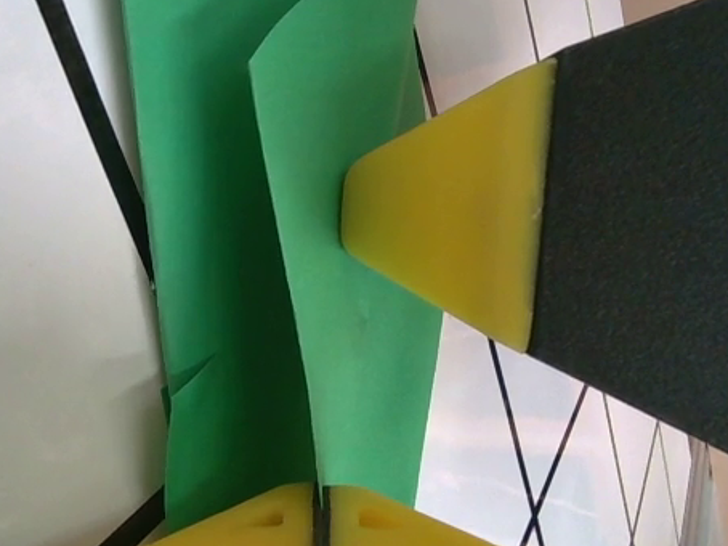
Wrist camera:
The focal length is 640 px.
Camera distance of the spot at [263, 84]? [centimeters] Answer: 9.0 cm
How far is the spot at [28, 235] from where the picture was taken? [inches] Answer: 2.8 in
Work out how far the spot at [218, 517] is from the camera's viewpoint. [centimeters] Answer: 7.7 cm
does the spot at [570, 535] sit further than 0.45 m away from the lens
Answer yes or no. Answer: no
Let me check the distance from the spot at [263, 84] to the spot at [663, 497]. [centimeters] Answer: 38.9 cm
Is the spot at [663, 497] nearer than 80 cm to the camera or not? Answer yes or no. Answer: yes
